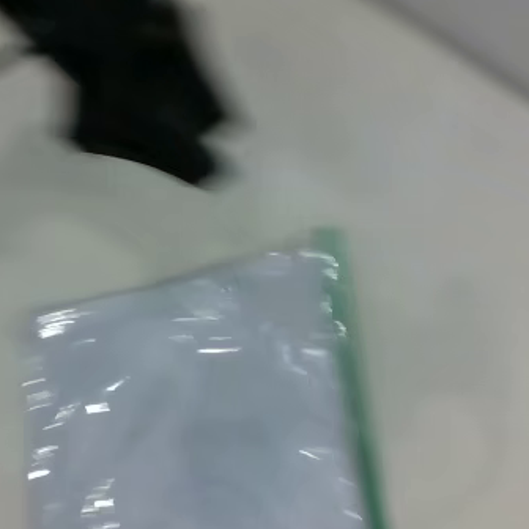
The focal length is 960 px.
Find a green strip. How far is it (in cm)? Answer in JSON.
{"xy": [359, 416], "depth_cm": 63.5}
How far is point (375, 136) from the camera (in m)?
0.706
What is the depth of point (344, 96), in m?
0.723
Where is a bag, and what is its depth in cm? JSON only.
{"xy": [186, 466], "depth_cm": 64.6}
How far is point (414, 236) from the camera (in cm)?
67.1
